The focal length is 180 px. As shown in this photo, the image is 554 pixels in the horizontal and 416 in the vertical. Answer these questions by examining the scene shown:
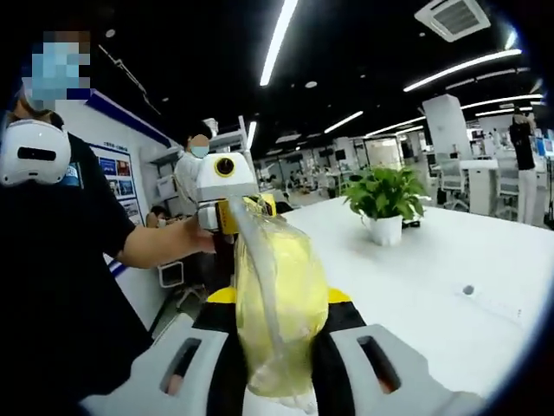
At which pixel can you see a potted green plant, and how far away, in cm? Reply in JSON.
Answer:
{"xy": [383, 201], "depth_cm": 57.3}

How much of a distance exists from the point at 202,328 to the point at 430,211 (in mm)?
1186

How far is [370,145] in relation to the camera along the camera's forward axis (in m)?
4.949

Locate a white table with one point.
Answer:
[433,286]

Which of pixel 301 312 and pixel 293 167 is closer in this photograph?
pixel 301 312

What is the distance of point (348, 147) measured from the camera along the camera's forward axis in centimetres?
544.9

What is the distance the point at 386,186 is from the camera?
58.7cm

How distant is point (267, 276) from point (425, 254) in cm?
69.3

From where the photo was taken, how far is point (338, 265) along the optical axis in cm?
64.2

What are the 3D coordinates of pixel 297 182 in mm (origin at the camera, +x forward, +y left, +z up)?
(5595, -581, 693)

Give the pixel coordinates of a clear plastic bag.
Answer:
(275, 295)

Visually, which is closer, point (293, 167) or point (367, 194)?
point (367, 194)

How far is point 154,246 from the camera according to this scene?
11.06 inches

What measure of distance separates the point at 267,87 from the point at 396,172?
3111 millimetres

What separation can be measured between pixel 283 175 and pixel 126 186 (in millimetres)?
4436

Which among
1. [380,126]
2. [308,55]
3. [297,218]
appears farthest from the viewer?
[380,126]

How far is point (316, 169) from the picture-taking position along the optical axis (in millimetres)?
5627

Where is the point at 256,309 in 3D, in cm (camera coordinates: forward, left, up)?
(6.9, 0.9, -4.5)

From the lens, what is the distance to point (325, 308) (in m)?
0.073

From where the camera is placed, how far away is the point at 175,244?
0.900ft
